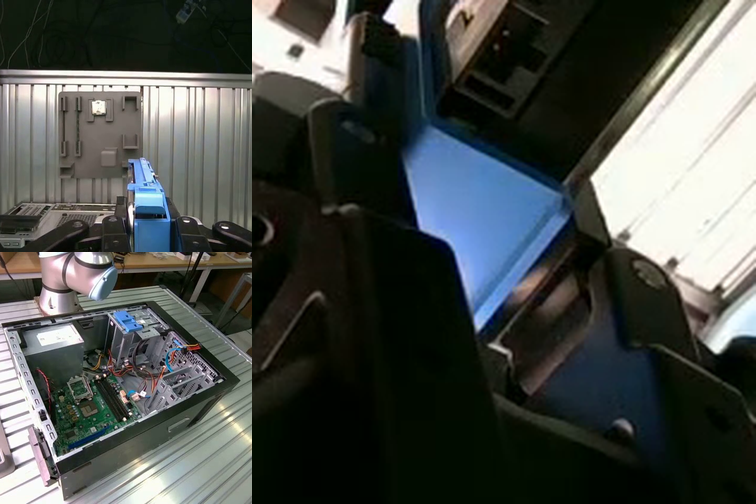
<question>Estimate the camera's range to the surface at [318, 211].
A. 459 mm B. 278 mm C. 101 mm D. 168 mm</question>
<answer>C.</answer>
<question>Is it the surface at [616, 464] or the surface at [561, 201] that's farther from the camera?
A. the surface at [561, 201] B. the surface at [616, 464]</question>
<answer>A.</answer>
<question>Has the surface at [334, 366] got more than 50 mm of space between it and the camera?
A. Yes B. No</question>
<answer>A.</answer>
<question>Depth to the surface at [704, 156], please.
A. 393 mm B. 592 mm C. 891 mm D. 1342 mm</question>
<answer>B.</answer>
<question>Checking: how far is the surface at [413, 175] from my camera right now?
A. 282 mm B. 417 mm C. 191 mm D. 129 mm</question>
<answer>D.</answer>
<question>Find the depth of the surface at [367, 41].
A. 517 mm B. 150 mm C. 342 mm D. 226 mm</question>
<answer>B.</answer>
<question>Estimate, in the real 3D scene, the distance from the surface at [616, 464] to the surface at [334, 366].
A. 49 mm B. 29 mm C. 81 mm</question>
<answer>B.</answer>
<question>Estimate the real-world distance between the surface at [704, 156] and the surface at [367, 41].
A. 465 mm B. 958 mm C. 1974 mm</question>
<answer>A.</answer>
